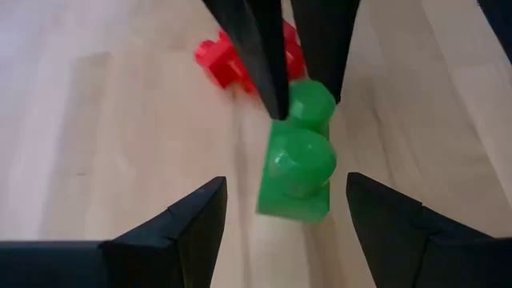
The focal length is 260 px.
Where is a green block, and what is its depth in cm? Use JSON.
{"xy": [299, 167], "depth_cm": 10.0}
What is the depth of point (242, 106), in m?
0.241
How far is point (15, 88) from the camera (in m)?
0.307
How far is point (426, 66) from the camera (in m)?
0.221
